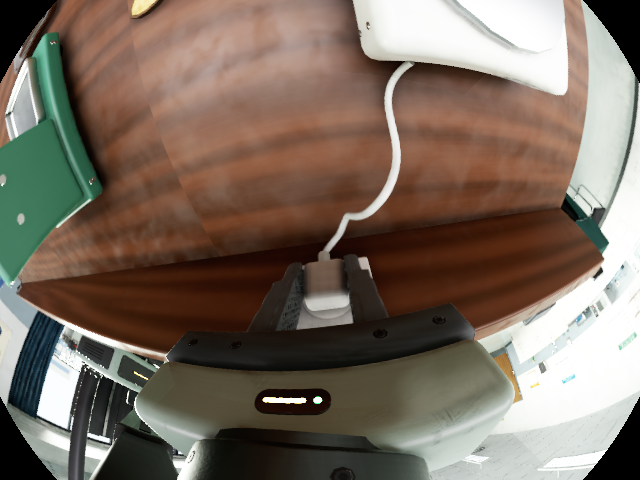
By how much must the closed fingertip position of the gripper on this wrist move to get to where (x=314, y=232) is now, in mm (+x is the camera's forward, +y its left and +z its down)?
(66, 10, -36)

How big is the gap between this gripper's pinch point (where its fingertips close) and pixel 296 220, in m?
0.079

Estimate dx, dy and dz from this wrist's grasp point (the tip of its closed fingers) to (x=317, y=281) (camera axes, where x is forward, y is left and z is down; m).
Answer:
(-0.017, 0.006, 0.005)

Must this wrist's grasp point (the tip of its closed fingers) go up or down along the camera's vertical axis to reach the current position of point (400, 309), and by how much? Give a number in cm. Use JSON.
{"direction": "down", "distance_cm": 3.4}

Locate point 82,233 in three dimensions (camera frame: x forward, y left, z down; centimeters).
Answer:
(22.9, 45.7, -1.3)

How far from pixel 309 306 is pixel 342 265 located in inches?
1.71

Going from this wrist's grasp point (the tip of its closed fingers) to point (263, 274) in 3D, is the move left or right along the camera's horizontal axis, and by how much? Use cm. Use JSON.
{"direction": "left", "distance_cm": 6.7}

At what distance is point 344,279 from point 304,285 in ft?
0.105

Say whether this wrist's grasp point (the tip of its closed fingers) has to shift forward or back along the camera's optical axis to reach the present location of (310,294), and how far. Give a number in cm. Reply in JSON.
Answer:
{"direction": "back", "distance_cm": 2.5}

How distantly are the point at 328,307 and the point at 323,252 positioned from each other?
0.174 ft

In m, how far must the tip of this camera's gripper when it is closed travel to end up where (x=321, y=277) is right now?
0.015

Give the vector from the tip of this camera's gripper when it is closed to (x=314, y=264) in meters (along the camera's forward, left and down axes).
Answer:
(-0.002, 0.009, -0.006)

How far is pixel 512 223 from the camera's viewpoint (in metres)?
0.218

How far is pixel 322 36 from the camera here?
0.384 ft

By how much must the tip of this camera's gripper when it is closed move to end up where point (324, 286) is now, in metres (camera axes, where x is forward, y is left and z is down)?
(-0.022, 0.000, 0.008)

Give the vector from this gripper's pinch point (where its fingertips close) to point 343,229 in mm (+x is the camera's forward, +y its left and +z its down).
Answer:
(14, -18, -37)

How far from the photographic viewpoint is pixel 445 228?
23.7 cm

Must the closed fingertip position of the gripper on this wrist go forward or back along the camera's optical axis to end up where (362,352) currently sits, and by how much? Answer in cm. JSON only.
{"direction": "back", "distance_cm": 12.8}

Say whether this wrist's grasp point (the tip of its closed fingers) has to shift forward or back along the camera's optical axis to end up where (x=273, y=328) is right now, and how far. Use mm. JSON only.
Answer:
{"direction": "back", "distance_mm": 91}

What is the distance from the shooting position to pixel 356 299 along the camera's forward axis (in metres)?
0.107
